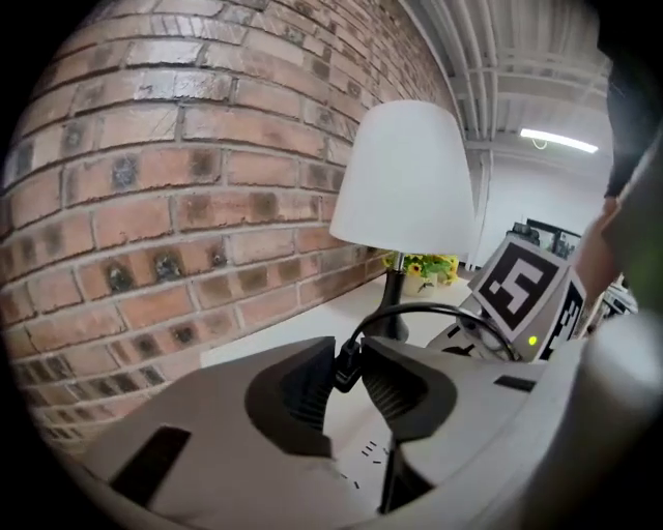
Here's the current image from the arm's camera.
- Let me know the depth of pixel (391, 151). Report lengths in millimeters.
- ~134 mm
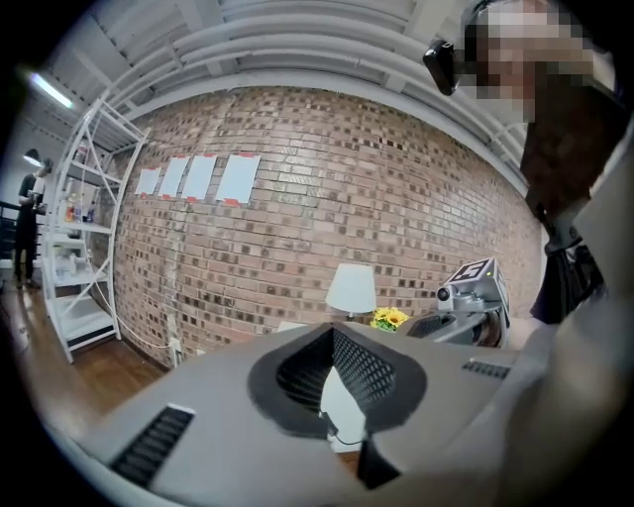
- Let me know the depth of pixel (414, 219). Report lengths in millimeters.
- ~828 mm
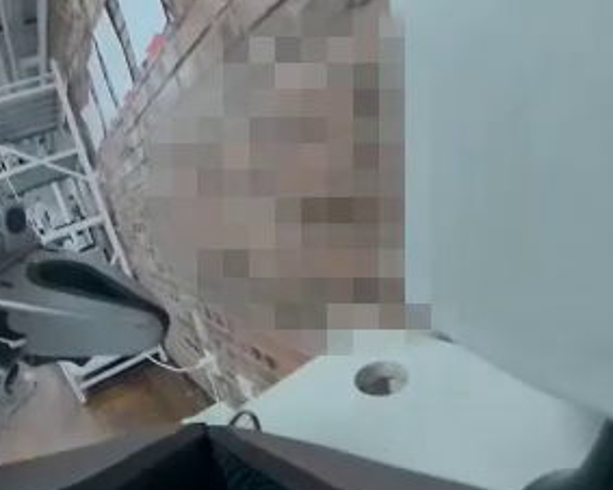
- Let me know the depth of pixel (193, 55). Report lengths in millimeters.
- ~526 mm
